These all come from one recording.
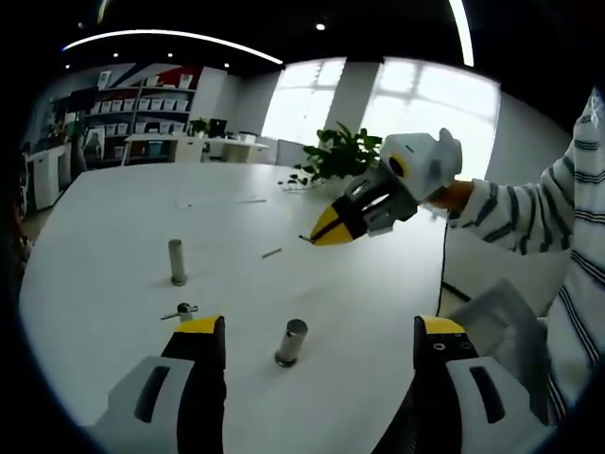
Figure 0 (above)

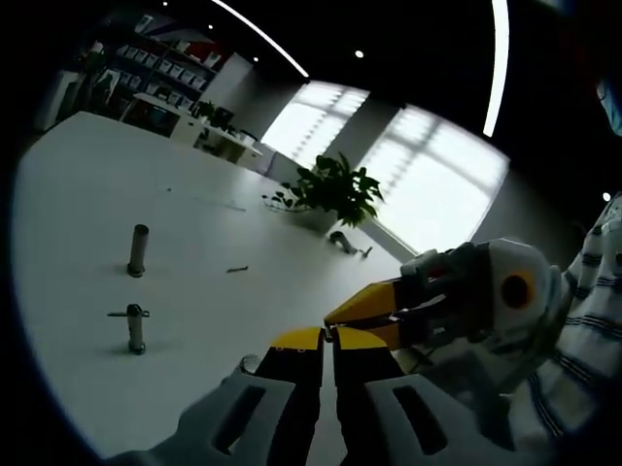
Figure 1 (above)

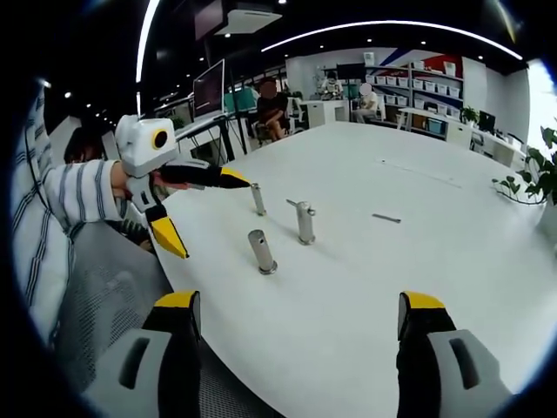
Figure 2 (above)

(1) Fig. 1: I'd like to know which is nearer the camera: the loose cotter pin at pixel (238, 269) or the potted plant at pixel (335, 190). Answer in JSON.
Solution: {"result": "loose cotter pin"}
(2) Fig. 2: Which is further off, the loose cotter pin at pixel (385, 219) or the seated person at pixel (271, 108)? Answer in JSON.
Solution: {"result": "seated person"}
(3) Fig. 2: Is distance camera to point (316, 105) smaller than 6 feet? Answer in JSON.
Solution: {"result": false}
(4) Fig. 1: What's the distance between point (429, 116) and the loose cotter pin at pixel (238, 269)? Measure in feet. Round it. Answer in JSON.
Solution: {"result_ft": 10}
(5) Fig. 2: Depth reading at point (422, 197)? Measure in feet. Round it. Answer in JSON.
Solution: {"result_ft": 1}
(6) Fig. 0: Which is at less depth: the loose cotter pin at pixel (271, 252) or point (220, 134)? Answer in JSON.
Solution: {"result": "loose cotter pin at pixel (271, 252)"}
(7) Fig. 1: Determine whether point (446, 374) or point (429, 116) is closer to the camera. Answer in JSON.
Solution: {"result": "point (446, 374)"}
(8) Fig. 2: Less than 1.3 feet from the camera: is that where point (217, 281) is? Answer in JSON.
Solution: {"result": true}
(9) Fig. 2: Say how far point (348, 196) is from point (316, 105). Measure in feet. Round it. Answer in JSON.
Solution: {"result_ft": 11}
